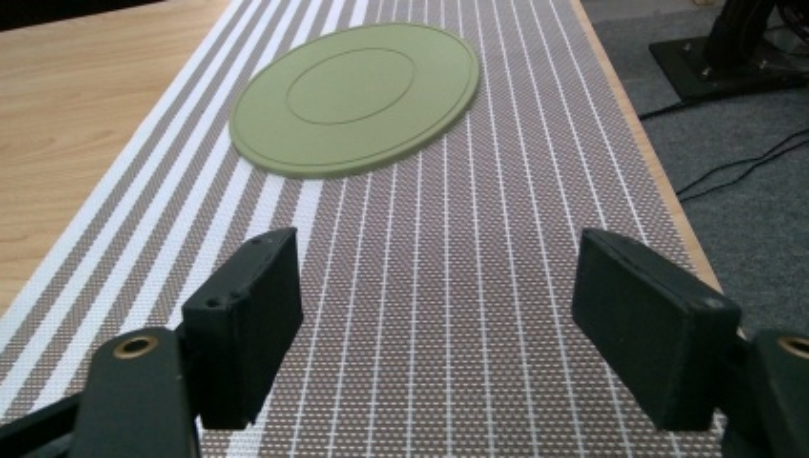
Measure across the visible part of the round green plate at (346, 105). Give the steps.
Actual span ~ 15.5 cm
Opposite edges: (232, 141), (475, 60)
Span in pixels = sqrt((475 - 232)**2 + (141 - 60)**2) = 256 px
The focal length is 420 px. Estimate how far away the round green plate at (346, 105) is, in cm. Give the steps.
Depth = focal length * actual span / span in pixels = 420 * 15.5 / 256 = 25.4 cm
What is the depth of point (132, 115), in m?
0.304
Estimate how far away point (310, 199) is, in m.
0.210
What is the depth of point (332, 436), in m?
0.136
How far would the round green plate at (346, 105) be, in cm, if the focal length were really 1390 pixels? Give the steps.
Depth = focal length * actual span / span in pixels = 1390 * 15.5 / 256 = 84.2 cm
